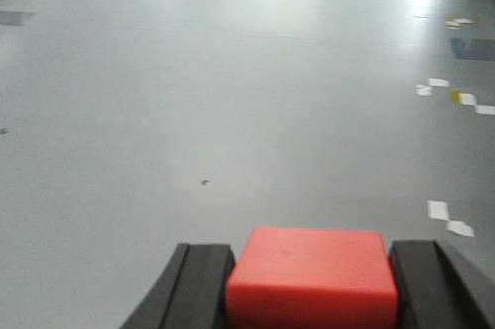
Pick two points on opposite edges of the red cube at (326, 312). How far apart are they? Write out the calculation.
Physical span ~ 3.6 cm
Edges: (228, 312), (396, 312)
Apparent span = 396 - 228 = 168 px
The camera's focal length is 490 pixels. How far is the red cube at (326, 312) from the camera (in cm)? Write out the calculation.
Depth = focal length * physical span / apparent span = 490 * 3.6 / 168 = 10.5 cm
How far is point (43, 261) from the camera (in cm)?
130.3
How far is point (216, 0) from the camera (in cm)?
244.9
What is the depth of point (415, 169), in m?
1.561
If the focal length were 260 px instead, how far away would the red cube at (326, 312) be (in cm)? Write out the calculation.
Depth = focal length * physical span / apparent span = 260 * 3.6 / 168 = 5.6 cm
